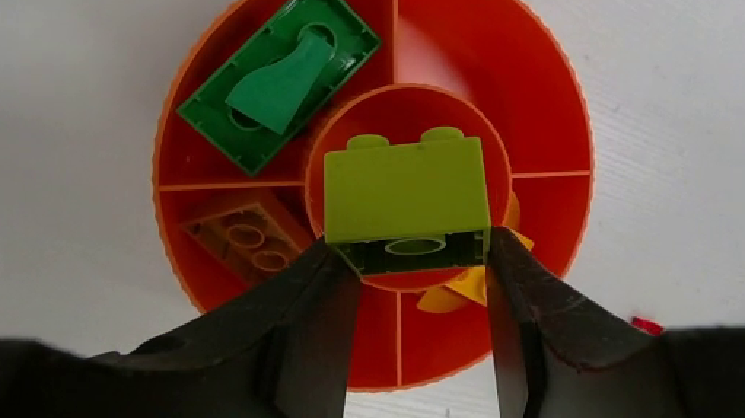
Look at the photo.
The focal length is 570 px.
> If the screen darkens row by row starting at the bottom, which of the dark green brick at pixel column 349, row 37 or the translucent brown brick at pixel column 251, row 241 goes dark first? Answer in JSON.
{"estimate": "the translucent brown brick"}
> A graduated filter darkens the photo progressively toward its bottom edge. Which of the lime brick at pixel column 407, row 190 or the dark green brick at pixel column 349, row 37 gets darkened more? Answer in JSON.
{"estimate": "the lime brick"}
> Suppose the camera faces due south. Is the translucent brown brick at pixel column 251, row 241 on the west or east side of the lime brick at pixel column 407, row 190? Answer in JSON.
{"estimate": "east"}
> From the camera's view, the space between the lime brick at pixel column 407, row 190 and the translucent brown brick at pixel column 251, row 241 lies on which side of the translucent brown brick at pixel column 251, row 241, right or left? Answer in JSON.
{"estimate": "right"}
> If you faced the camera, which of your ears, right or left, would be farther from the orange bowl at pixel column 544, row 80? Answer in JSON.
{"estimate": "right"}
